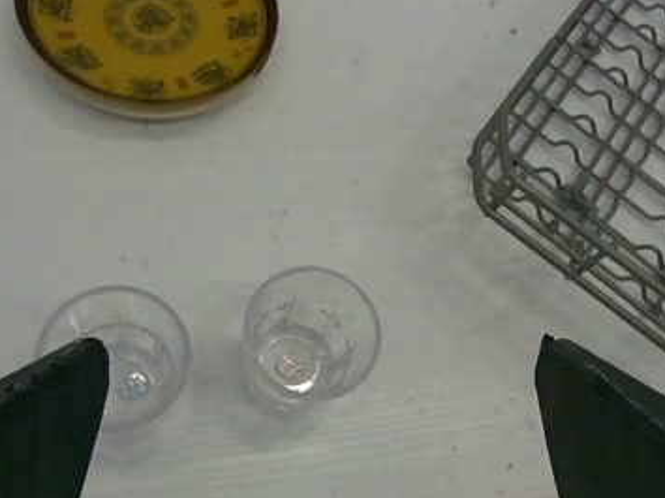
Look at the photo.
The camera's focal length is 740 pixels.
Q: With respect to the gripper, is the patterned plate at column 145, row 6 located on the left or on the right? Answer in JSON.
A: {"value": "left"}
